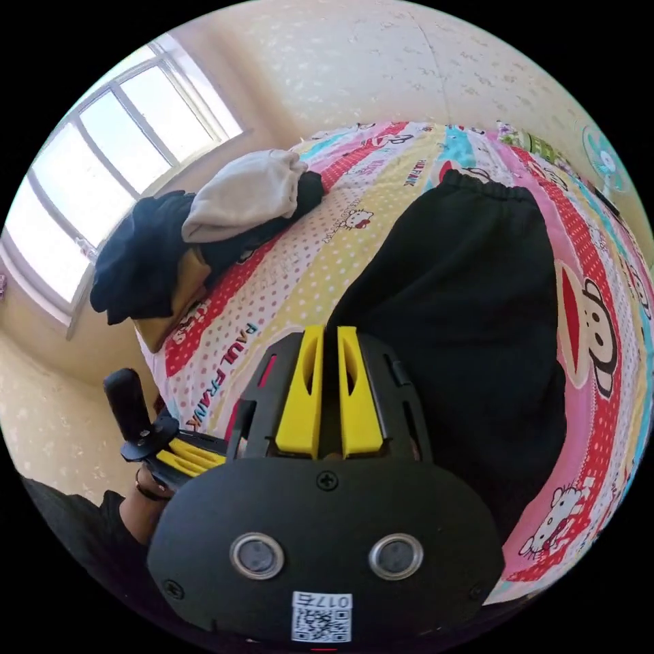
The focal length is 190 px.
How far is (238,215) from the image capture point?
1.022 ft

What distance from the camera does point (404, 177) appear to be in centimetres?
34.0

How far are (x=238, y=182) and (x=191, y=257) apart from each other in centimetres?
18.8

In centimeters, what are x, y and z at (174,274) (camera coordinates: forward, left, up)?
(30.8, 31.5, 12.0)

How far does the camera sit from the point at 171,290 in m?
0.315

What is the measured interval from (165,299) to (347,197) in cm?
45.6

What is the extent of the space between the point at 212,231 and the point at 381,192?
1.189 ft

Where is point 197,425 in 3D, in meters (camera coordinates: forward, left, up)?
(0.224, 0.192, -0.135)

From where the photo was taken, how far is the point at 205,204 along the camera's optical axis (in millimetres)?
289

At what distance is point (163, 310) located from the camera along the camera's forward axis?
1.056 ft

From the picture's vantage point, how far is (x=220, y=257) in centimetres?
35.9

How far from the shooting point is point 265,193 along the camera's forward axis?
310 mm

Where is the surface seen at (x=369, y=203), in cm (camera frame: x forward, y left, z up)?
(32.9, -8.5, 26.2)

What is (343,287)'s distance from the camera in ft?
0.827

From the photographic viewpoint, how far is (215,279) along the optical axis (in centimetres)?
37.9
